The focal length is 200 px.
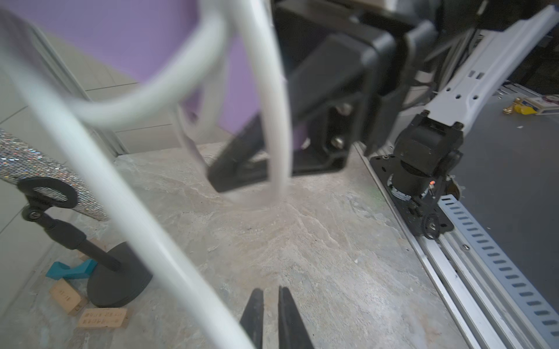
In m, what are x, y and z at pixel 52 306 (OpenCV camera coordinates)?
(-0.373, 0.197, 0.330)

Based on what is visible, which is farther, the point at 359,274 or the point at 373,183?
the point at 373,183

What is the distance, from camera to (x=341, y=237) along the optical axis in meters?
0.369

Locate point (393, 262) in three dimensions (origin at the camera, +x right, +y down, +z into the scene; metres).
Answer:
(0.207, 0.127, 0.332)

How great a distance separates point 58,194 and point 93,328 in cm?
21.7

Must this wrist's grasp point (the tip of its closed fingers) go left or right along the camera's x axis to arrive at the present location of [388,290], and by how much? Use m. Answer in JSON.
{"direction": "right", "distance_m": 0.183}

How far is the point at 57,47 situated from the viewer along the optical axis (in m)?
0.457

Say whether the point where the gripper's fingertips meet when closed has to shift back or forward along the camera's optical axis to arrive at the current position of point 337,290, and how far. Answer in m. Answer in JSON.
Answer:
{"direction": "forward", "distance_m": 0.216}

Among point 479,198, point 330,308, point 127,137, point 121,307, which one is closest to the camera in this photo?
point 330,308

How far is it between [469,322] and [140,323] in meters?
0.483

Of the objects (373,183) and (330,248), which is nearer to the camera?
(330,248)

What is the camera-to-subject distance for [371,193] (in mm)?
430

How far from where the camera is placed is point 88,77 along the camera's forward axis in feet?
1.644

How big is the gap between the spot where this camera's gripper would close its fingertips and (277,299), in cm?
24.7

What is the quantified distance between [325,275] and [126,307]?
0.332 meters

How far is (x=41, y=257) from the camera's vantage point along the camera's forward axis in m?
0.398

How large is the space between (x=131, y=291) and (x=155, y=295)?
0.036 metres

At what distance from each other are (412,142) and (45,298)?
67.5 cm

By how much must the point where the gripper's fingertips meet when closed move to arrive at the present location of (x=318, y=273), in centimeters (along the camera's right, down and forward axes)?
(7.9, 9.3, 23.4)

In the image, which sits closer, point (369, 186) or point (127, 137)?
point (369, 186)

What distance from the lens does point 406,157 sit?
0.333 meters

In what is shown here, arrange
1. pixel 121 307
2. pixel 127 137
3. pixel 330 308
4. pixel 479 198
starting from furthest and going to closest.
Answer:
pixel 127 137 → pixel 479 198 → pixel 121 307 → pixel 330 308

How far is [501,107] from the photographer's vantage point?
58.9 cm

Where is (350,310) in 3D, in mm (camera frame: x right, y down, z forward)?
(118, 179, 293)

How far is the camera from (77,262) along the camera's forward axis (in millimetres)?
383

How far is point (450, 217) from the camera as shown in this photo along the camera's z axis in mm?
372

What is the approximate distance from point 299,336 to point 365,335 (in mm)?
286
